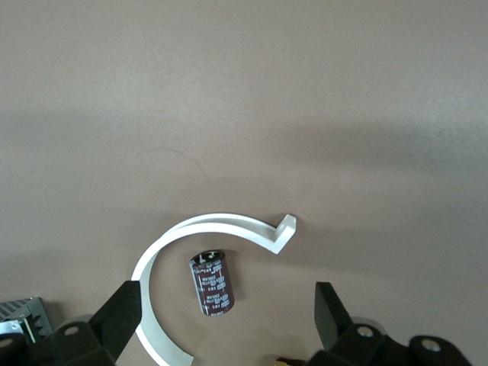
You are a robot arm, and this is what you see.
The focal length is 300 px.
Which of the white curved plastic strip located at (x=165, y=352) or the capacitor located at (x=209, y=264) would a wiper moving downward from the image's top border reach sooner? the capacitor
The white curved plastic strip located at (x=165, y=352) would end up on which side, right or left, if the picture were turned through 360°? left
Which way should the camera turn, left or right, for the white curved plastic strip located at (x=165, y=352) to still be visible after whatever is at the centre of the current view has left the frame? left
